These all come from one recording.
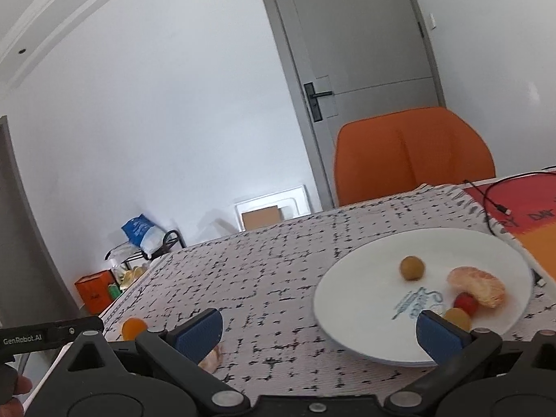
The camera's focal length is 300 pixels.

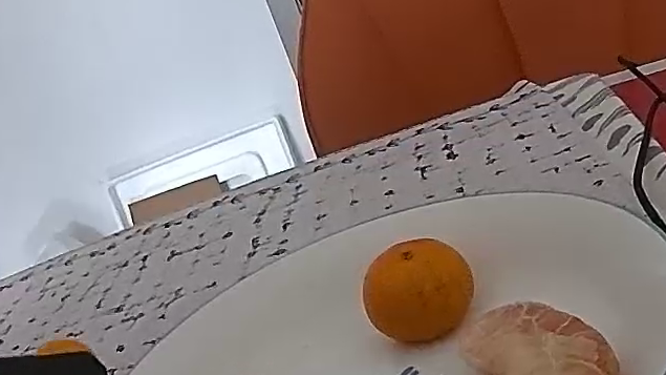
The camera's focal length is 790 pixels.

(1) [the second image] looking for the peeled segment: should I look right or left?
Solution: right
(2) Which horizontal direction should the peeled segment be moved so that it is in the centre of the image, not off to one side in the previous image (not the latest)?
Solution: left
